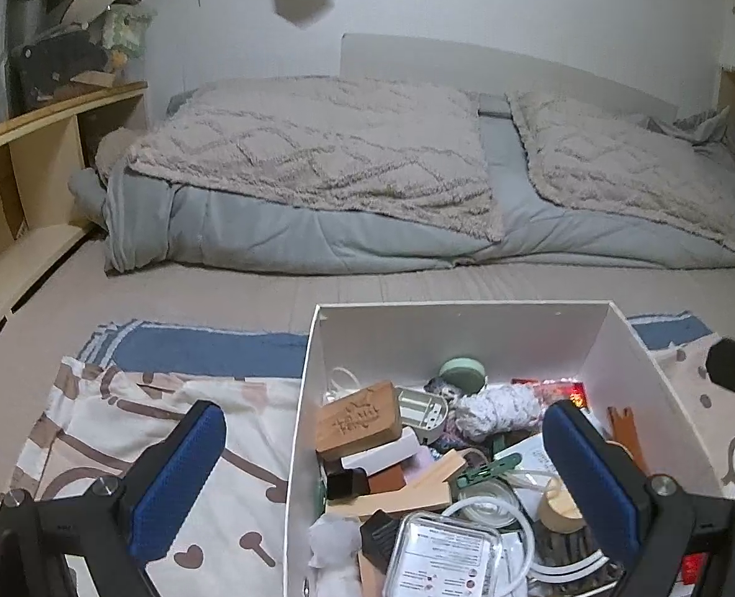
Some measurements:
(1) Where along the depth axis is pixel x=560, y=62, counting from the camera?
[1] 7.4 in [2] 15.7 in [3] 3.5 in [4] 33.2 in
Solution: [4]
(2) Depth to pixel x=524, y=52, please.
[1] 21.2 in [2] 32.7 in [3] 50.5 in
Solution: [2]
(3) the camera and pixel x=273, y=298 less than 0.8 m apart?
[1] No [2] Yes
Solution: [2]
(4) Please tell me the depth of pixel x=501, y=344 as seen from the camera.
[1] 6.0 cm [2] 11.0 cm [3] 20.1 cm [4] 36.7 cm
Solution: [4]
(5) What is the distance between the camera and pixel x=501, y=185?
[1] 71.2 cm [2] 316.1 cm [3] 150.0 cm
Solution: [1]
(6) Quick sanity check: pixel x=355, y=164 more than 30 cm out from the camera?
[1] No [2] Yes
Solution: [2]
